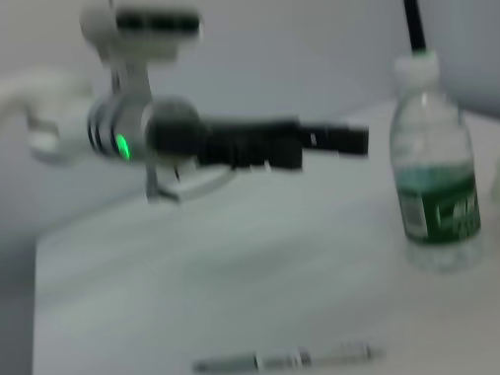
In the real world, how long is the bottle?
A. 94 centimetres B. 18 centimetres C. 31 centimetres D. 54 centimetres
B
